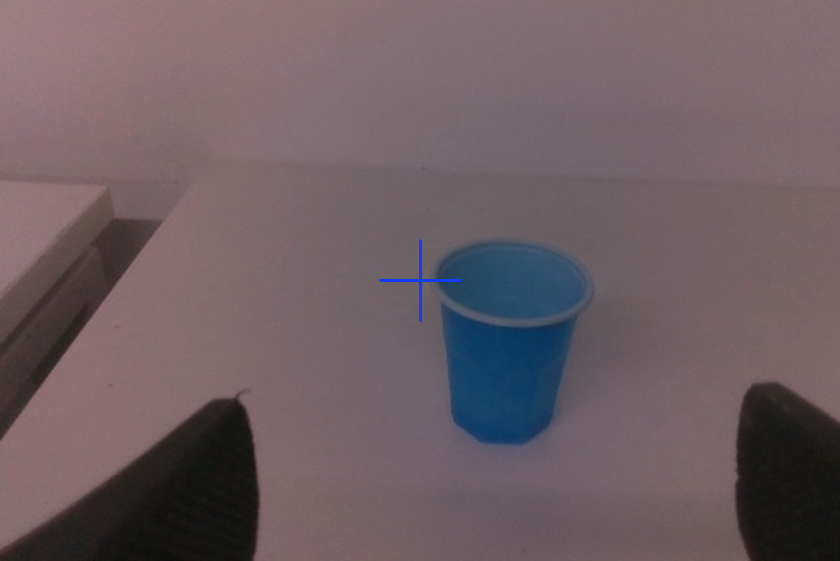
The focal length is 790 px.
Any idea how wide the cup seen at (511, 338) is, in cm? 5.7 centimeters
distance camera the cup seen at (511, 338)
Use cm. 32.6 centimeters
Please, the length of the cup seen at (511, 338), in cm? 9.3 centimeters
